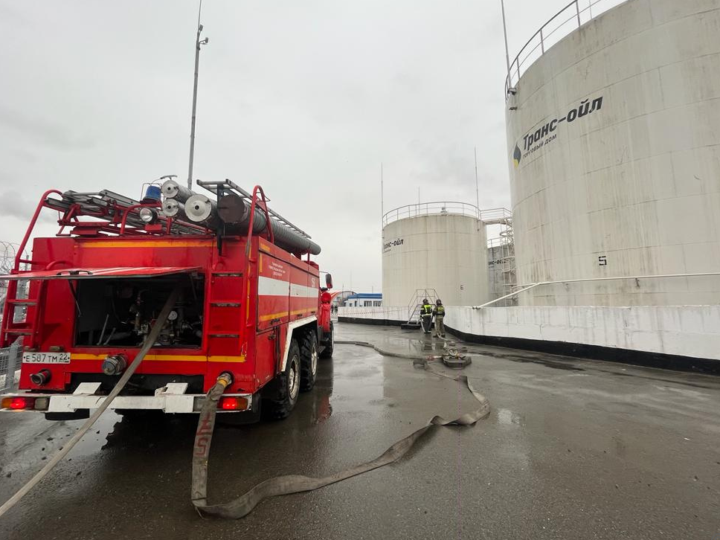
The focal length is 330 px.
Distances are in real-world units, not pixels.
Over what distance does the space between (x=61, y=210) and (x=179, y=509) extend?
11.3ft

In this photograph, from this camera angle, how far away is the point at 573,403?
200 inches

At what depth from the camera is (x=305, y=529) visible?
7.47ft

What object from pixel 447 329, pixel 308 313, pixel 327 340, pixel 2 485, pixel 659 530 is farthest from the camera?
pixel 447 329

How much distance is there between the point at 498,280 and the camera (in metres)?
25.5

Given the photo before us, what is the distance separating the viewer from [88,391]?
303 cm

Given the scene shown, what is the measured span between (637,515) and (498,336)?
358 inches

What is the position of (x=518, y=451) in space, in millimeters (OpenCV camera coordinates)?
(1661, 1899, 3497)

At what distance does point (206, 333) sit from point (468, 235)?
69.7 ft

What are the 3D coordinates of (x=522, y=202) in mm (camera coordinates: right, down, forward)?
(6133, -2551, 12590)

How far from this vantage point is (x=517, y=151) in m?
12.8

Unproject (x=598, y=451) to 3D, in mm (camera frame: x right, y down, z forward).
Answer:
(2506, 1906, 3526)

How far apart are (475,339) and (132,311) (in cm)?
1113

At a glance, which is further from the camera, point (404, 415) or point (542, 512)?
point (404, 415)

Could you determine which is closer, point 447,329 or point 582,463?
point 582,463

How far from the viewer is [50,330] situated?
3278mm

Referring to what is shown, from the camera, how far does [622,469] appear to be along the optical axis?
3.14 meters

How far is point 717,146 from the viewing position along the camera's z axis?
817 cm

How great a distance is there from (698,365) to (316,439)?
8286 mm

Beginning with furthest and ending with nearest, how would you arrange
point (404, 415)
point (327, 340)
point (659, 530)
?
1. point (327, 340)
2. point (404, 415)
3. point (659, 530)

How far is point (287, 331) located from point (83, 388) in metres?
2.12

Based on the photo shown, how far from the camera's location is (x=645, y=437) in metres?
3.87

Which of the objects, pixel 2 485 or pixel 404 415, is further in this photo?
pixel 404 415
